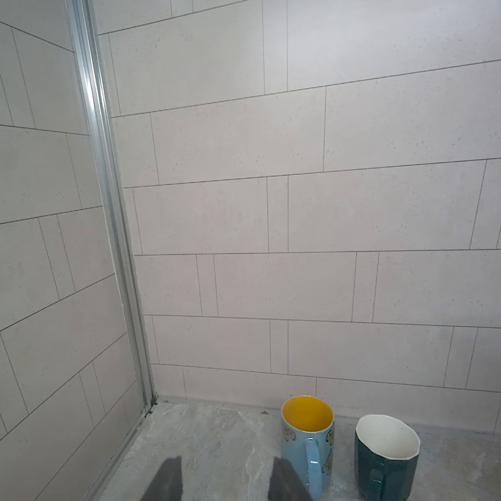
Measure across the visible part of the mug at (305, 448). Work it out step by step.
Actual span ≈ 7.9 cm
Opposite edges: (281, 448), (332, 448)
Apparent span = 332 − 281 = 51 px
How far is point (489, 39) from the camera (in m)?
0.429
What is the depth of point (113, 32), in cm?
54.4
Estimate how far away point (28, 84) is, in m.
0.465
